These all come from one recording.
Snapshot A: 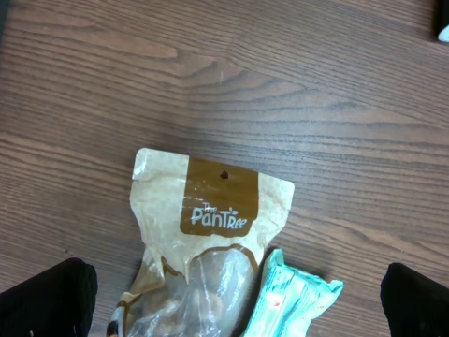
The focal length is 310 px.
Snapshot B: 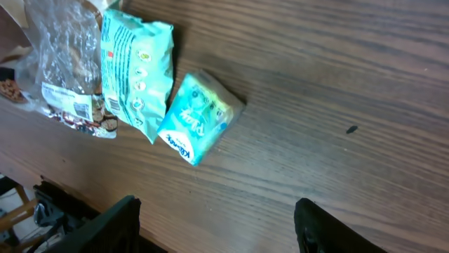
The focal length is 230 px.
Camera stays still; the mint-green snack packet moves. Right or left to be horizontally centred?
right

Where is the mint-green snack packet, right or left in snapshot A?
right

